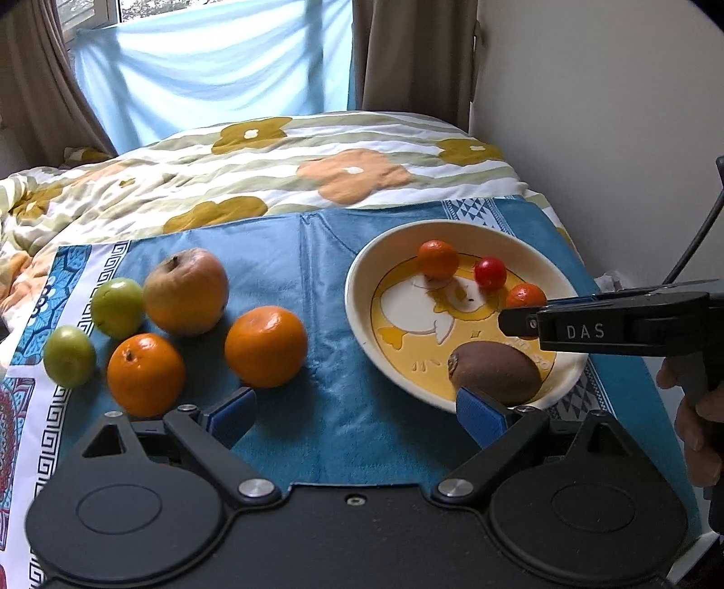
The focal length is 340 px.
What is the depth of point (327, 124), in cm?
104.3
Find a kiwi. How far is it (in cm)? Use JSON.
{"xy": [493, 369], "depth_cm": 19.9}
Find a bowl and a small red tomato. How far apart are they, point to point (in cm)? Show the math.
Bowl: at (421, 348), depth ≈ 25.4 cm
Small red tomato: at (491, 272), depth ≈ 28.0 cm
Offset across the image ≈ 9.4 cm
Depth offset = 28.0 − 25.4 = 2.6 cm
Straight-line distance = √(offset across the image² + depth offset²) = √(9.4² + 2.6²) = 9.8 cm
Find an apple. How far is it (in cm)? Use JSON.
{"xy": [69, 354], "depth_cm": 20.1}
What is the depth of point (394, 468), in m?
0.20
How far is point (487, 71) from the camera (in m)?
1.04
